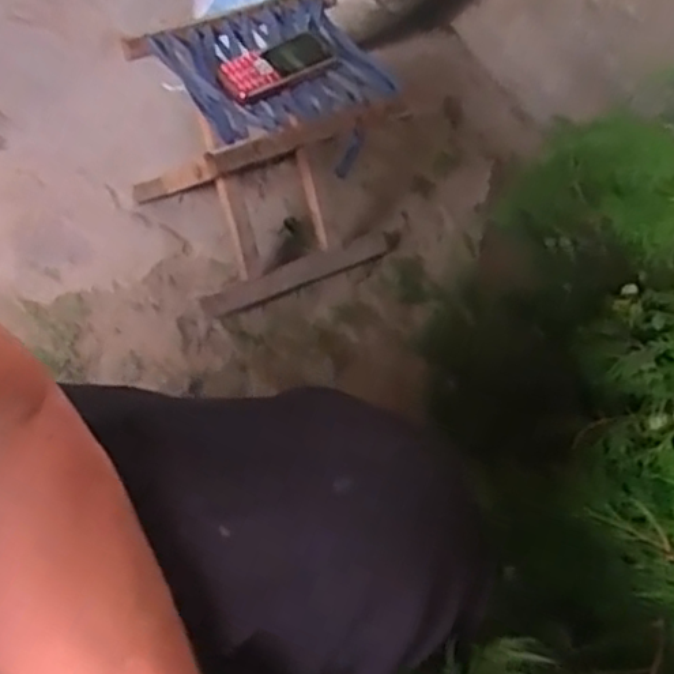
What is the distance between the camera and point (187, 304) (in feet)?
3.21

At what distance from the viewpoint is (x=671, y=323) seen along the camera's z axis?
30.94 inches

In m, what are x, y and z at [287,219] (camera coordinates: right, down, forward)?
(-0.064, -0.147, 1.065)

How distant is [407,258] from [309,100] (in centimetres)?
27.8

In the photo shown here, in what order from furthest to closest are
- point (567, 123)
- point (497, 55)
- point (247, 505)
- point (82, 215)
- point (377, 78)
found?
point (497, 55)
point (567, 123)
point (82, 215)
point (377, 78)
point (247, 505)

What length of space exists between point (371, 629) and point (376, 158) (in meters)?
0.88

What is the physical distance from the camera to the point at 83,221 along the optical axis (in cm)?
101.8

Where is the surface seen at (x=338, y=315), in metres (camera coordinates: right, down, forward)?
(-0.001, -0.026, 1.015)

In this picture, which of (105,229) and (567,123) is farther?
(567,123)

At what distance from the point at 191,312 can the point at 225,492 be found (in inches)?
26.14

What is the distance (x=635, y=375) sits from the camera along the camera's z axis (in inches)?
30.74

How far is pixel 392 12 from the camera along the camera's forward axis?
48.48 inches

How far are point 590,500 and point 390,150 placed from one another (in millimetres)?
601

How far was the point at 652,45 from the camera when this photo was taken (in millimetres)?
1152

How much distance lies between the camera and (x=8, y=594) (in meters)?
0.29

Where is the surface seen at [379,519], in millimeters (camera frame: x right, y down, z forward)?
(16, 73, 341)

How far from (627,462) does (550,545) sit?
0.313ft

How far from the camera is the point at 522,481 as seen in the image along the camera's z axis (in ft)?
2.53

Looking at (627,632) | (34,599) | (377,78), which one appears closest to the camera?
(34,599)

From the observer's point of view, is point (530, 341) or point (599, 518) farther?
point (530, 341)

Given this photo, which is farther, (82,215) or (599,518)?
(82,215)

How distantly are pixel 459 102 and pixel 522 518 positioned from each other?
72.0 cm

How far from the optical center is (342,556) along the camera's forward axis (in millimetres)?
343
